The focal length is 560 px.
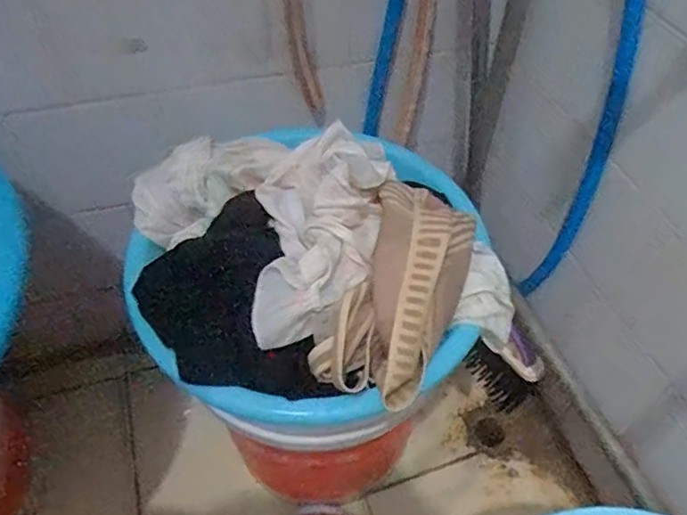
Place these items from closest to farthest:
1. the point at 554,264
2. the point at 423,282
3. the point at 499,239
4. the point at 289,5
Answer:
the point at 423,282 → the point at 289,5 → the point at 554,264 → the point at 499,239

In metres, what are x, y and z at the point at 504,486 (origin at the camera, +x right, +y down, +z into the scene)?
(0.238, 0.338, 0.813)

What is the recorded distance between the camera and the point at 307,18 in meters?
0.619

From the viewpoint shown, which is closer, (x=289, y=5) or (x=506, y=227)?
(x=289, y=5)

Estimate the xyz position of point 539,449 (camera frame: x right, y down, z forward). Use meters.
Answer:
(0.294, 0.289, 0.825)

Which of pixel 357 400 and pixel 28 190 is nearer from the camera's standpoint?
pixel 357 400

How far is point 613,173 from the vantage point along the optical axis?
587 mm

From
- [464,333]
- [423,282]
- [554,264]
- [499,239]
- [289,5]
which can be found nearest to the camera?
[423,282]

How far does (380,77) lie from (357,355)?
0.394 metres

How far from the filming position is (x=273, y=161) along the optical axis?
525 mm

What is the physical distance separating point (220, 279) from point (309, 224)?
10.2cm

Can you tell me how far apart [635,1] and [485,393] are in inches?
23.63

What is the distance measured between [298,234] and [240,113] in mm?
305

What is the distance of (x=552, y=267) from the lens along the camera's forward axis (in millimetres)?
723

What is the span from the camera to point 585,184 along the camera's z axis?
2.068ft

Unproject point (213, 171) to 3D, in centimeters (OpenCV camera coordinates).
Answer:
(-11.7, -7.8, 51.9)

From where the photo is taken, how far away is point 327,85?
27.14 inches

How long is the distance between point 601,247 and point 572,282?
7.0 centimetres

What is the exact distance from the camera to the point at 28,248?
73.1 centimetres

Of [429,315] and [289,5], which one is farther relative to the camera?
[289,5]

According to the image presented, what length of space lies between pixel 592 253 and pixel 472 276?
23.4 centimetres

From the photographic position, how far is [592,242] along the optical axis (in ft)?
2.113

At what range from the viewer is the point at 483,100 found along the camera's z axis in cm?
72.8
